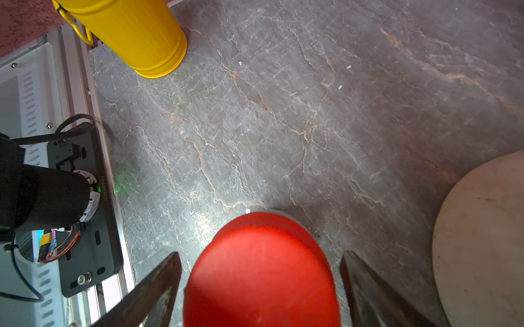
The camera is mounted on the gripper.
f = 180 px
Give the distance from the end effector fingertips to the red-capped jar @ 261,272. Report lengths in cm. Return JSON.
Answer: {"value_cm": 2.1}
